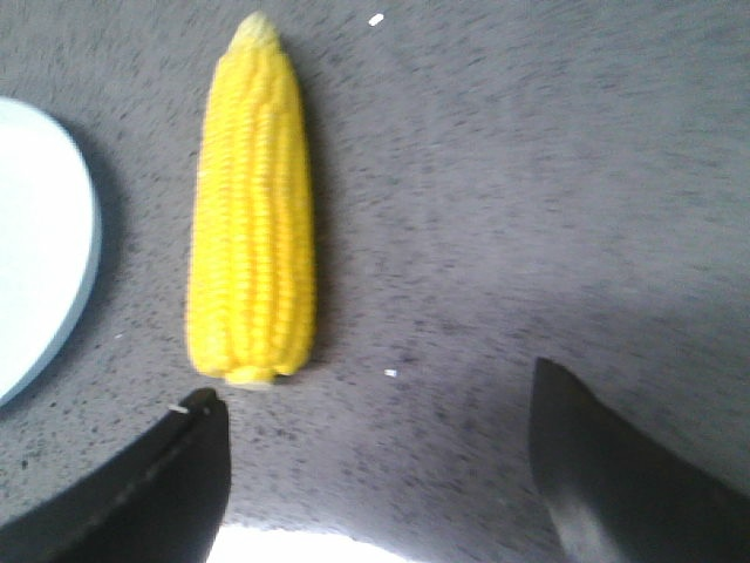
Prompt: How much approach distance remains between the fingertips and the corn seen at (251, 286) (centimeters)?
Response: Estimated 11.0 cm.

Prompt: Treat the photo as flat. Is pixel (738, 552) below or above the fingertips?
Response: In the photo, pixel (738, 552) is below the fingertips.

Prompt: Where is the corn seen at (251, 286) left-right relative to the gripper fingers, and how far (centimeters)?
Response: It comes to 5.1 cm left.

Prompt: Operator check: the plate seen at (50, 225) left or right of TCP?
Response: It's left for the plate seen at (50, 225).

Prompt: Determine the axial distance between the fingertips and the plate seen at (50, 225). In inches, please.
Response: The plate seen at (50, 225) is 7.3 in ahead.

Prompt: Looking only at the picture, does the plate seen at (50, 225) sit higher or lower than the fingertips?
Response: In the picture, the plate seen at (50, 225) appears higher than the fingertips.

